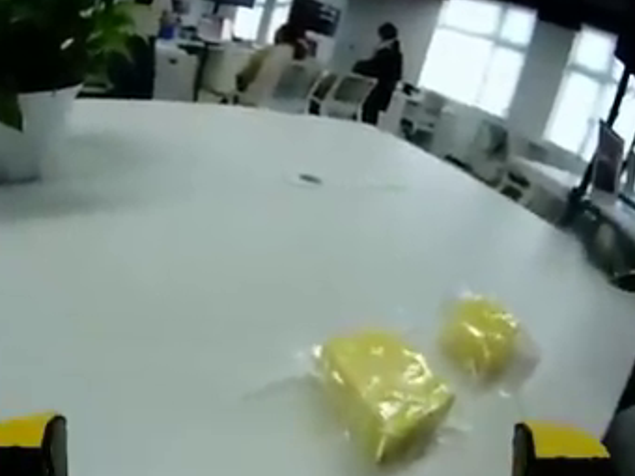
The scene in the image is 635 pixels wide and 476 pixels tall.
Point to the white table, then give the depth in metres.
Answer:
[141, 295], 0.315 metres

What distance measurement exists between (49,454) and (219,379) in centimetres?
20.5

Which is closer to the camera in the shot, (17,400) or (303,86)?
(17,400)

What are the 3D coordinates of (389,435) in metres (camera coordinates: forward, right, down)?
(0.225, 0.047, 0.124)

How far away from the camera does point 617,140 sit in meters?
0.979

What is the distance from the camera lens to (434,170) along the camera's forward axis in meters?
1.052

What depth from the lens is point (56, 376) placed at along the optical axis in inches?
8.47

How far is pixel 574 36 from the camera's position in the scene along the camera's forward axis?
343.3 centimetres

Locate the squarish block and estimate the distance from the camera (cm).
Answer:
(383, 392), 25.0 cm

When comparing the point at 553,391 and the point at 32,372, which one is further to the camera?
the point at 553,391

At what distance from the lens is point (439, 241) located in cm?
61.5

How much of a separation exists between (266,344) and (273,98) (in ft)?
7.765

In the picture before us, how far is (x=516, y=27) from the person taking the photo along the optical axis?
397.8 cm

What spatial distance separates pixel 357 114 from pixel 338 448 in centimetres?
323.5

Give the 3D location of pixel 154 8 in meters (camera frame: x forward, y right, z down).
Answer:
(2.166, -1.075, -1.551)

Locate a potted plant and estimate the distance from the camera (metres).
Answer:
(19,70), 0.334 metres

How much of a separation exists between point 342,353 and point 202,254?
196 millimetres

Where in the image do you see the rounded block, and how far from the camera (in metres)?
(480,335), 0.347 metres

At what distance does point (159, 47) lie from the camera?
258.2 cm

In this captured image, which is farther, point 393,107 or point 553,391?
point 393,107

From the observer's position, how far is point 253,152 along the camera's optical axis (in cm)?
74.5
